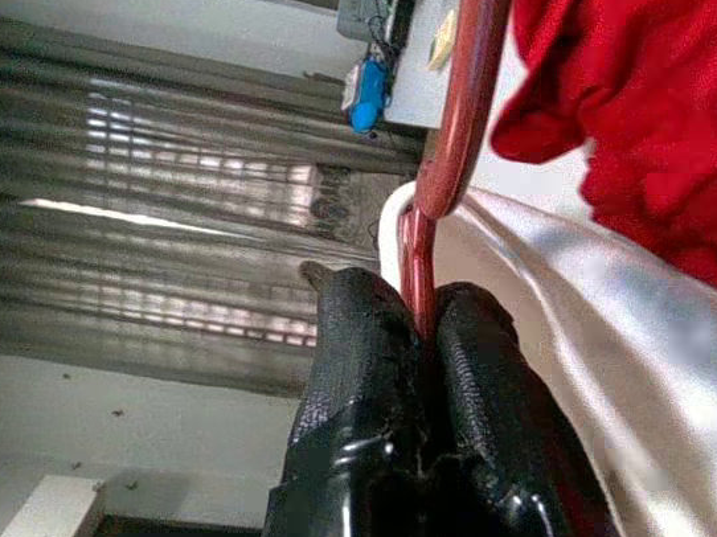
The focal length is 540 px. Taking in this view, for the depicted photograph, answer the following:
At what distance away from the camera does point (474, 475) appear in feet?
0.193

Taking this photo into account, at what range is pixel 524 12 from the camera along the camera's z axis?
25.7 cm

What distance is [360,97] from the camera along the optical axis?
4.570 ft

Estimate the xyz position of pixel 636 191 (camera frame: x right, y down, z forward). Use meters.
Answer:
(0.125, -0.035, 0.238)

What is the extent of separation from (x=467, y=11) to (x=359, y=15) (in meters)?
1.400

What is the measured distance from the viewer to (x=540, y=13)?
0.252 m

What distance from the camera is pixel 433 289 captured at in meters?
0.088

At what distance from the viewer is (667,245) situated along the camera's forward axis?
23.3 cm

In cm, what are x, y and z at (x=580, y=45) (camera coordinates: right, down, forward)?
(9.7, -9.8, 23.2)

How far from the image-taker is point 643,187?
0.227 m

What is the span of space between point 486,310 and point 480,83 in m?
0.034

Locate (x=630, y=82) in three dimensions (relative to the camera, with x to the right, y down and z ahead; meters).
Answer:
(0.113, -0.077, 0.220)

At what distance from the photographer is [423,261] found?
0.089 metres

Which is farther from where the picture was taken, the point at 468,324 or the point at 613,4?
the point at 613,4

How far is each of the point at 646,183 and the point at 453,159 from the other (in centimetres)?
18.4

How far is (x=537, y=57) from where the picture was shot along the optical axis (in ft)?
0.817

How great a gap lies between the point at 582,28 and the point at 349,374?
0.736ft

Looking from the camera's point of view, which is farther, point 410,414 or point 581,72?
point 581,72

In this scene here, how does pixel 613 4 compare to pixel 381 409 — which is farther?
pixel 613 4

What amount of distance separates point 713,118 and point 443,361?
0.174 metres

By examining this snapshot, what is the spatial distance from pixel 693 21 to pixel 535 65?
71mm
